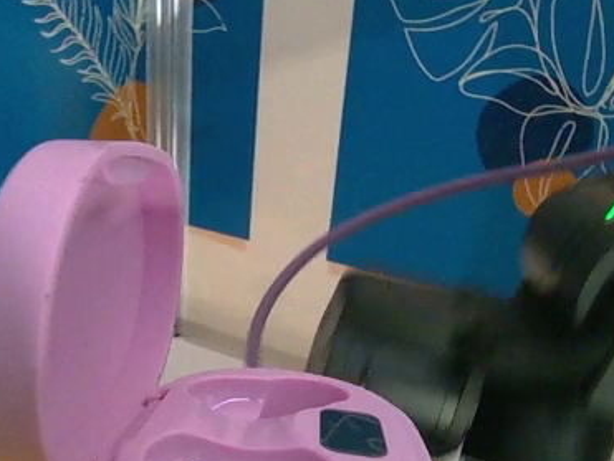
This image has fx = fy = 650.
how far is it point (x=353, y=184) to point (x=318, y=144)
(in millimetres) 62 mm
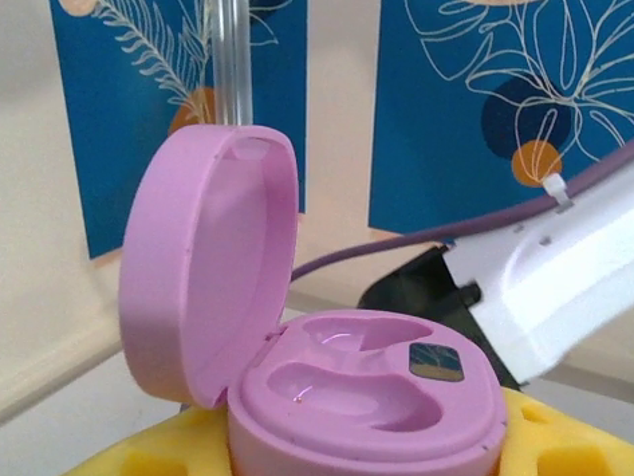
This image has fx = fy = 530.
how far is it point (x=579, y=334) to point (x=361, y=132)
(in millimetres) 576 mm
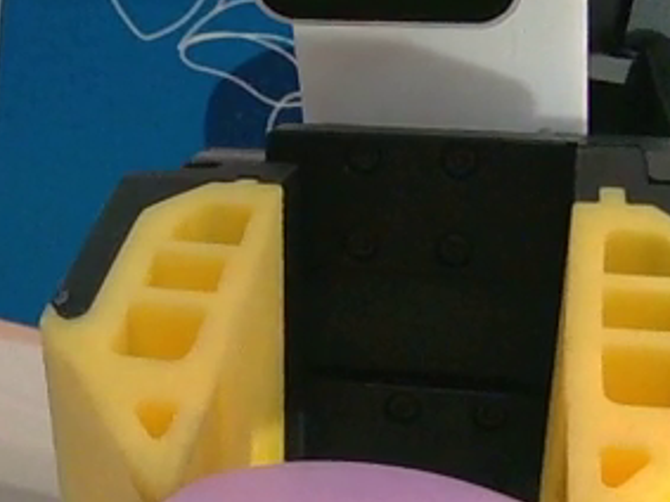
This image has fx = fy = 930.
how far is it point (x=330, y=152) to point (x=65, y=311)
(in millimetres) 55 mm
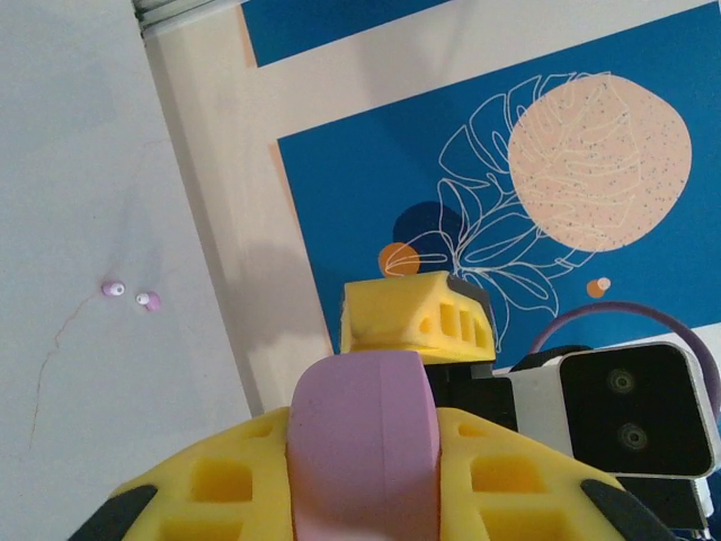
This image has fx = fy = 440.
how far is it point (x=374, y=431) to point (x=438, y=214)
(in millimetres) 601 mm
